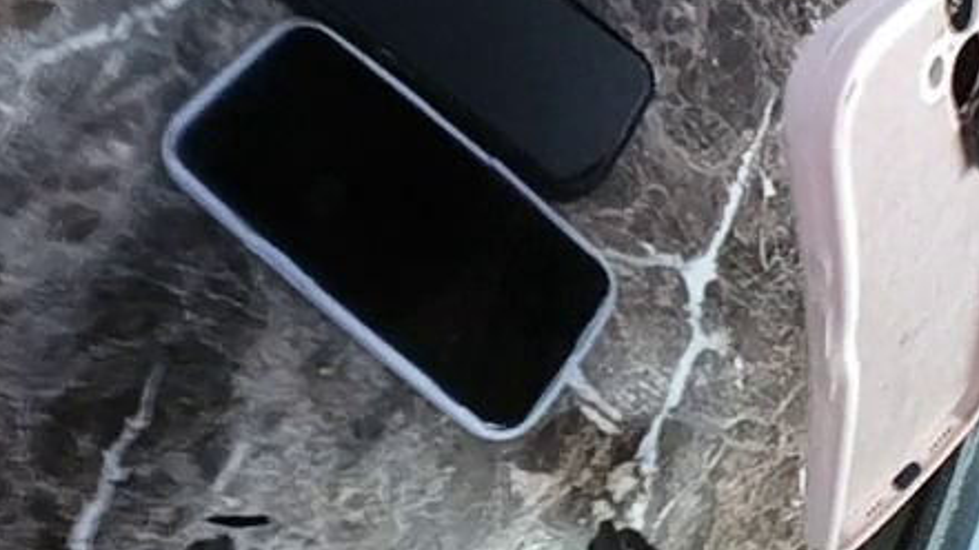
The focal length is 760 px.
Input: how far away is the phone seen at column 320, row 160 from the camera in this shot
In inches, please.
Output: 9.7 in.
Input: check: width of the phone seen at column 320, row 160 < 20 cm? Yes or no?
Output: Yes.
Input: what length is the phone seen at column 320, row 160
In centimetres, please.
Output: 15.1 cm.
